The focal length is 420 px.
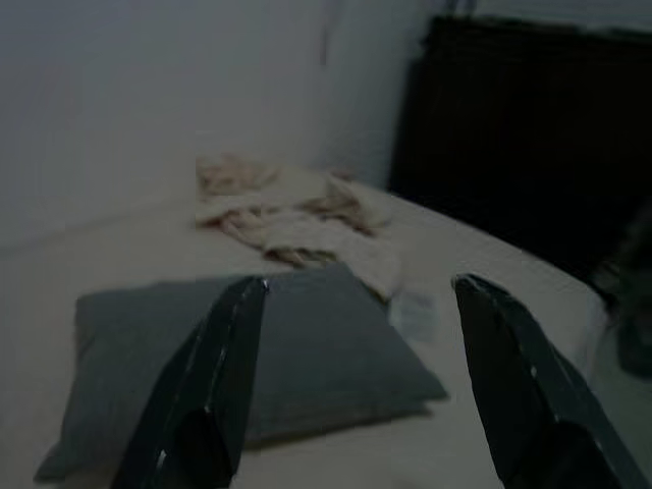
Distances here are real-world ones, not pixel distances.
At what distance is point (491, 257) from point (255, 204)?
56.2 centimetres

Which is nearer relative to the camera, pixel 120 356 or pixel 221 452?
pixel 221 452

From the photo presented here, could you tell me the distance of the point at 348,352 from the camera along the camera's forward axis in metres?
0.473

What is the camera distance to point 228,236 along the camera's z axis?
2.912 ft

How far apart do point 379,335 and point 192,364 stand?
45.6 centimetres

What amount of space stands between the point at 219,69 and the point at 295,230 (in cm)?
42.0

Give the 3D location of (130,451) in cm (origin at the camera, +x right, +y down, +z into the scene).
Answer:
(-3.0, 3.1, 6.2)

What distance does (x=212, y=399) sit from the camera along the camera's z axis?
70 millimetres

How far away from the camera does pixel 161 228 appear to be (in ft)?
2.894

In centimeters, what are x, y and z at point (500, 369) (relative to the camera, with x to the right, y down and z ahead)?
(3.5, 2.5, 8.5)

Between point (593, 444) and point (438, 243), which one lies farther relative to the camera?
point (438, 243)

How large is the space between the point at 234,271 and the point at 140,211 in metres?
0.321

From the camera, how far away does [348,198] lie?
861mm

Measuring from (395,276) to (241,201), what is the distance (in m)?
0.408

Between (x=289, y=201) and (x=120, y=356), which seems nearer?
(x=120, y=356)

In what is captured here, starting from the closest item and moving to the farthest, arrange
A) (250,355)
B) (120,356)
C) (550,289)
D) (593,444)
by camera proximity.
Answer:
1. (593,444)
2. (250,355)
3. (120,356)
4. (550,289)

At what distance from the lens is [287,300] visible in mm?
540

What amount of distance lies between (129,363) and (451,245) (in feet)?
2.528

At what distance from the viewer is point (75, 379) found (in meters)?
0.408

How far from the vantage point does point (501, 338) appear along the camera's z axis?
0.085 m

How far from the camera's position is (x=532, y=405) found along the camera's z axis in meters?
0.072

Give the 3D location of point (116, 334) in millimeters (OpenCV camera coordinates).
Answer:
(-233, 98, 453)

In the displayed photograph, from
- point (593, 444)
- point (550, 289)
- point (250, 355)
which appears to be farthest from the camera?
point (550, 289)
